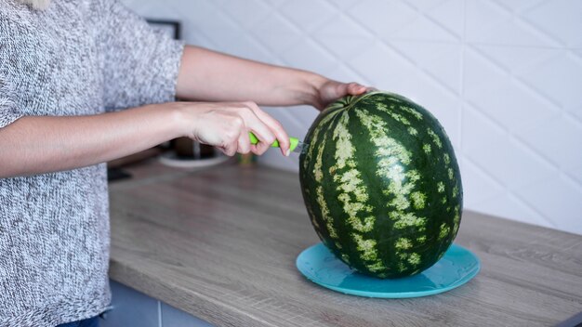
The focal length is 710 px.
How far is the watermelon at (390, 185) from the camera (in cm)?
113.2
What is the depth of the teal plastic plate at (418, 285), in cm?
123.1
